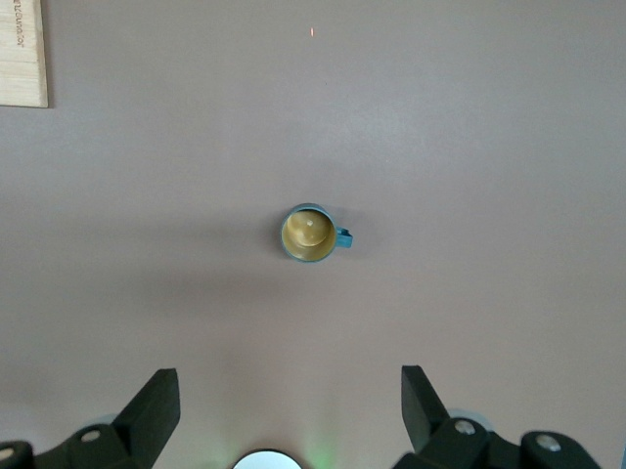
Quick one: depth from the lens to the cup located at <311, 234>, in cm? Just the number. 63.2
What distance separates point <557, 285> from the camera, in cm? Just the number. 65.0
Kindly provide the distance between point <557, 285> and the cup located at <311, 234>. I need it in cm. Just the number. 43.5
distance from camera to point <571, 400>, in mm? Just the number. 691
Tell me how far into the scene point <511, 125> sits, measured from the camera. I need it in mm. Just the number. 601
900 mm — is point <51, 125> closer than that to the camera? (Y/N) Y
